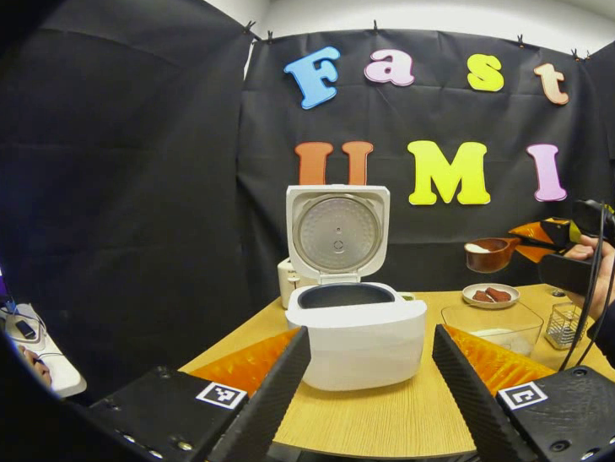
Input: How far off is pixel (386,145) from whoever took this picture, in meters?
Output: 0.925 meters
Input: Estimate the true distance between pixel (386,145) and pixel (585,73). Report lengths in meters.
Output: 1.147 meters
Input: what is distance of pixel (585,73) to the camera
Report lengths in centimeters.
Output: 50.1 centimeters
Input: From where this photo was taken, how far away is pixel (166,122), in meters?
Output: 0.759 meters
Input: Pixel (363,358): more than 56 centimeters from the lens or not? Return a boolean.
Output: false
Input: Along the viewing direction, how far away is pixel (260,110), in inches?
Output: 39.8 inches
